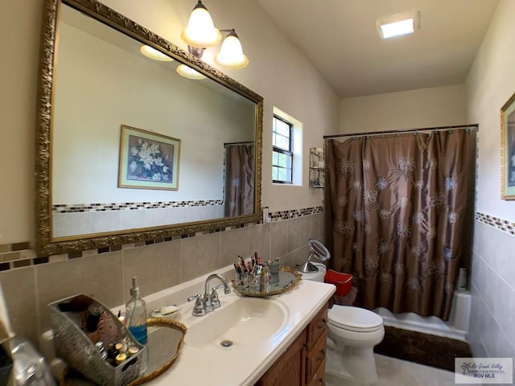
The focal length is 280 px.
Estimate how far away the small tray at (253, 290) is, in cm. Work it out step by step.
Edges: (238, 294), (301, 274)
Actual size ~ 33.6 cm
Size in pixels = sqrt((301 - 238)**2 + (294 - 274)**2) = 66 px
Depth = focal length * actual size / size in pixels = 280 * 33.6 / 66 = 142.5 cm
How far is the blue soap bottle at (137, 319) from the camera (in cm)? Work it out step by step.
Edges: (135, 276), (140, 373)
Actual size ~ 30.8 cm
Size in pixels = sqrt((140 - 135)**2 + (373 - 276)**2) = 97 px
Depth = focal length * actual size / size in pixels = 280 * 30.8 / 97 = 88.9 cm
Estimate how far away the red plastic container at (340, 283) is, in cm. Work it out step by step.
Edges: (324, 281), (353, 281)
Actual size ~ 25.6 cm
Size in pixels = 353 - 324 = 29 px
Depth = focal length * actual size / size in pixels = 280 * 25.6 / 29 = 247.2 cm
